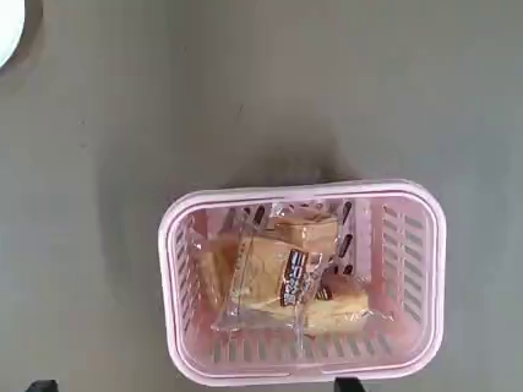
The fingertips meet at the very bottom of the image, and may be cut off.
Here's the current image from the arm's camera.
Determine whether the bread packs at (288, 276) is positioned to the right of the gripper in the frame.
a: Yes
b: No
a
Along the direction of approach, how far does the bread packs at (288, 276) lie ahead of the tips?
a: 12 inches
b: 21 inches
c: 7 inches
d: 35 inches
a
